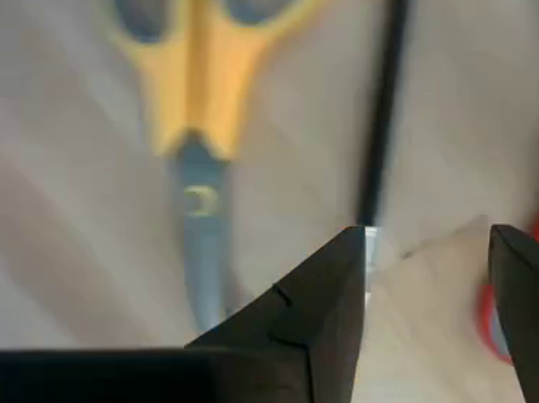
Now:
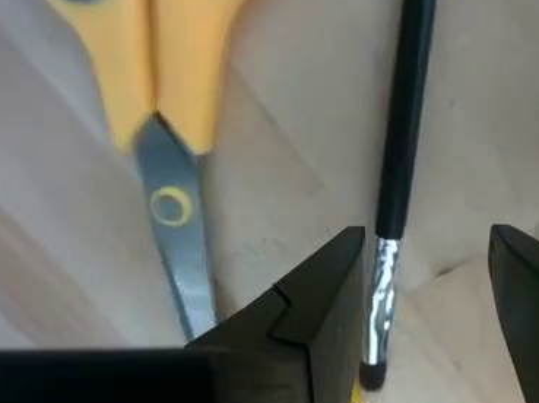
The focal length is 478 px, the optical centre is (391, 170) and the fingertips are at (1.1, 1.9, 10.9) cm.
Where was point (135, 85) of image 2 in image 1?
[177, 107]
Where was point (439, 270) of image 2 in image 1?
[404, 253]
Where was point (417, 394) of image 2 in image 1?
[383, 360]
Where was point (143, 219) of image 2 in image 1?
[173, 214]
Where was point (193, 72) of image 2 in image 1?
[225, 98]
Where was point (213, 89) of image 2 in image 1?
[239, 110]
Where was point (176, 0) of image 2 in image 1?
[217, 46]
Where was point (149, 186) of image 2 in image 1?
[181, 186]
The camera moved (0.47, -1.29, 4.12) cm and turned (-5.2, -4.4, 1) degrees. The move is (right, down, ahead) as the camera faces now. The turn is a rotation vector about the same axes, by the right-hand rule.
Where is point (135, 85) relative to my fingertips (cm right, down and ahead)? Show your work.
In image 1: (177, 107)
Lens distortion: small
Corrected for the turn = (177, 107) rotated by (5.2, 4.4, -1) degrees = (215, 68)
Disparity in x = 215 - 135 = 80 px
Pixels from centre = 215 - 391 = -176 px
Depth = (focal length · move right - pixels from centre · move ahead) / disparity = (478 · 0.47 - (-176) · 4.12) / 80 = (224.66 - (-725.12)) / 80 = 949.78 / 80 = 11.9 cm
Right of the camera = (x - centre x) · depth / focal length = (135 - 391) · 11.9 / 478 = -6.4 cm
Down from the camera = (y - centre y) · depth / focal length = (85 - 170) · 11.9 / 478 = -2.1 cm
From the fingertips = (right, down, depth) - fingertips = (-6.4, -2.1, 11.9) - (1.1, 1.9, 10.9) = (-7.5, -4.0, 1.0) cm
Is that point where the fingertips would close? no
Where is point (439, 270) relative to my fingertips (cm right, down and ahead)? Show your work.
In image 1: (404, 253)
Lens distortion: small
Corrected for the turn = (404, 253) rotated by (5.2, 4.4, -1) degrees = (442, 209)
Disparity in y = 209 - 270 = -61 px
Pixels from centre = 209 - 170 = 39 px
Depth = (focal length · move down - pixels from centre · move ahead) / disparity = (478 · (-1.29) - 39 · 4.12) / (-61) = (-616.62 - 160.68) / (-61) = -777.3 / (-61) = 12.7 cm
Right of the camera = (x - centre x) · depth / focal length = (439 - 391) · 12.7 / 478 = 1.3 cm
Down from the camera = (y - centre y) · depth / focal length = (270 - 170) · 12.7 / 478 = 2.7 cm
From the fingertips = (right, down, depth) - fingertips = (1.3, 2.7, 12.7) - (1.1, 1.9, 10.9) = (0.2, 0.8, 1.8) cm
Is that point where the fingertips would close? maybe
